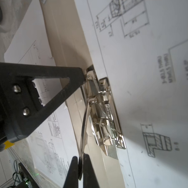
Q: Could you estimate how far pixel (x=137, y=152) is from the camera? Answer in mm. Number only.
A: 103
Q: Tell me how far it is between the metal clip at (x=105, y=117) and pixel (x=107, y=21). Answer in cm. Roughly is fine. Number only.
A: 9
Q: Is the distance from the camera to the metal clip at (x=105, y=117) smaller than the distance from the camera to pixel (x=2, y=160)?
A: Yep
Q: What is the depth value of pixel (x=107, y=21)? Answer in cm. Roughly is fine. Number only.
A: 9
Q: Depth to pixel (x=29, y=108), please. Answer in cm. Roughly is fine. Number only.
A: 9
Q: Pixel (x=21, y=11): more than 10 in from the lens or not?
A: Nope
